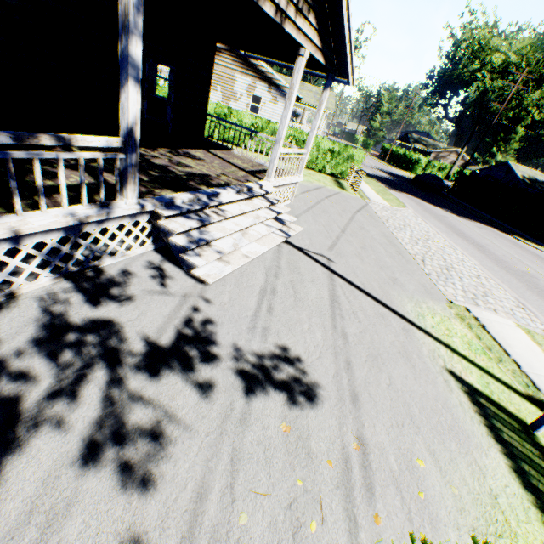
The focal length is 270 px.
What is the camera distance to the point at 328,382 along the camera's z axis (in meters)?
3.96

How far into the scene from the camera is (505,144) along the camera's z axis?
227 feet

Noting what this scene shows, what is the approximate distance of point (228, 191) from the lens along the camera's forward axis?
6.64m

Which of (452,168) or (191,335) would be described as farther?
(452,168)

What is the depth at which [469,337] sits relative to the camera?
614cm

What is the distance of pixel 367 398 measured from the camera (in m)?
3.92

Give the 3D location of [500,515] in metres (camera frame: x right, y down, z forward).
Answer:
(2.57, 2.74, 3.06)

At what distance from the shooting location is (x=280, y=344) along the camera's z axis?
4324 mm

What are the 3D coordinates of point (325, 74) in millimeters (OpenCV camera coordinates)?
(1851, -6885, 9477)

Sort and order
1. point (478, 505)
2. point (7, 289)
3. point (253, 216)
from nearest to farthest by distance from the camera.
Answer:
point (478, 505) < point (7, 289) < point (253, 216)

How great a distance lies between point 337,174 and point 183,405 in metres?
19.6

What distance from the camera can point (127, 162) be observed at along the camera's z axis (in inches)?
164

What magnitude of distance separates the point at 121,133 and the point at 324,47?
6.67 meters

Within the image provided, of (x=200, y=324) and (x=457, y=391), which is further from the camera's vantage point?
(x=457, y=391)

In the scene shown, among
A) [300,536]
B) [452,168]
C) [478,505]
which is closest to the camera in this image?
[300,536]

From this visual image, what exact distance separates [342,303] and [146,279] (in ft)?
12.8

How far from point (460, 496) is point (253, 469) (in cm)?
243

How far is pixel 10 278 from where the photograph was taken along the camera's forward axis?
141 inches

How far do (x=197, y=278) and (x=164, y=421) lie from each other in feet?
8.81

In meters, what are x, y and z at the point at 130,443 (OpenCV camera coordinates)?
(-1.38, 1.67, 2.66)

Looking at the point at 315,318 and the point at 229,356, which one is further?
the point at 315,318

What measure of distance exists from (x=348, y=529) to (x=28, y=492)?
2786mm

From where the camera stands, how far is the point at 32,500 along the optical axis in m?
2.15
